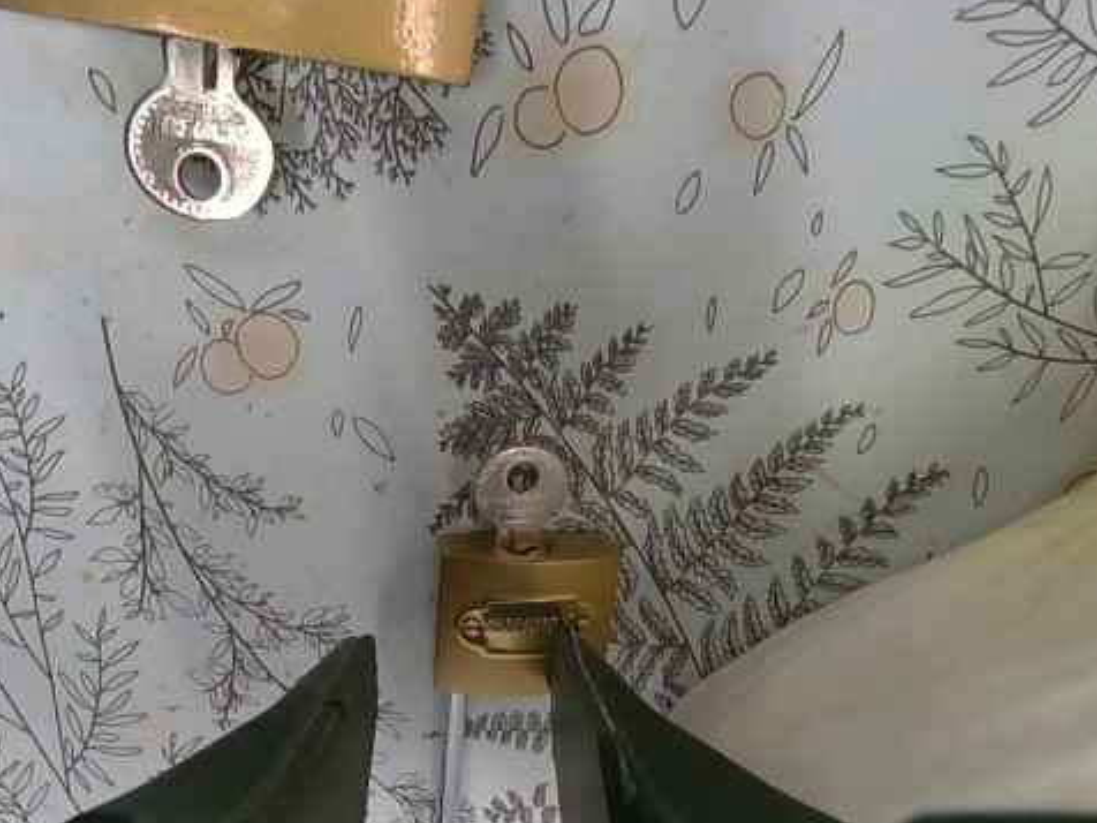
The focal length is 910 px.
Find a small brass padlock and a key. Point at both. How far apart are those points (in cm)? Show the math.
Small brass padlock: pixel (519, 579), depth: about 14.7 cm
Key: pixel (201, 157), depth: about 12.3 cm
Difference in the image plane: about 7.4 cm
Depth difference = 14.7 - 12.3 = 2.4 cm
Distance = sqrt(difference in the image plane^2 + depth difference^2) = sqrt(7.4^2 + 2.4^2) = 7.8 cm
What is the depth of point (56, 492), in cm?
15.0
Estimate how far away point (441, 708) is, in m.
0.170
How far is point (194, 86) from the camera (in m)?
0.118
